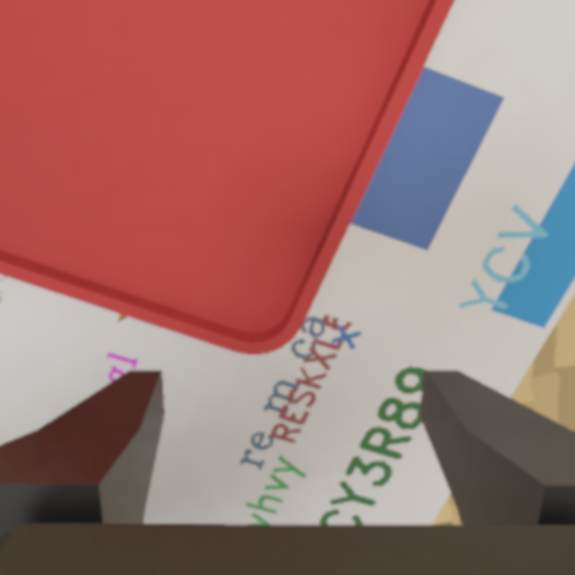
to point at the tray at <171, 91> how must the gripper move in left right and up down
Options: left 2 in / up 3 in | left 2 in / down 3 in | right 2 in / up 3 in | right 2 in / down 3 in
left 2 in / up 3 in
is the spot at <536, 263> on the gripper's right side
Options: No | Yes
Yes
